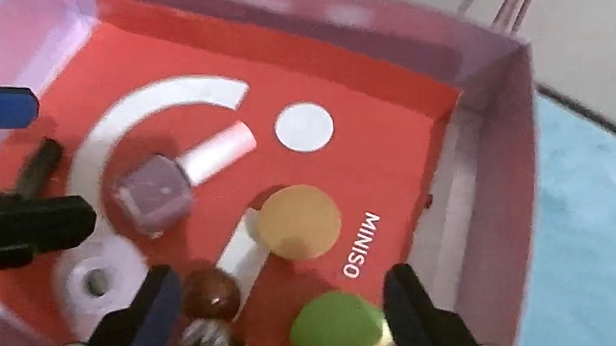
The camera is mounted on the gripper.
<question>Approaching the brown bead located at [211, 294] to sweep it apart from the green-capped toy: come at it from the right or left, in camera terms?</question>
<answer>right</answer>
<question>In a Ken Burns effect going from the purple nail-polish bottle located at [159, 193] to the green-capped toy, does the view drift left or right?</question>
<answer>right</answer>
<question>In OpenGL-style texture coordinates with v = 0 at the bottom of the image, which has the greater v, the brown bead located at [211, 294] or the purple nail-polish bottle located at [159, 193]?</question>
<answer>the purple nail-polish bottle</answer>
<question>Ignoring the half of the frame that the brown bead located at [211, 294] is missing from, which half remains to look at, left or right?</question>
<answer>left</answer>
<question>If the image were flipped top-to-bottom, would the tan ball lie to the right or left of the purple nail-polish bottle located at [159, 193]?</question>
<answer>right</answer>
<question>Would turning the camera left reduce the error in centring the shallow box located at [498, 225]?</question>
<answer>no</answer>
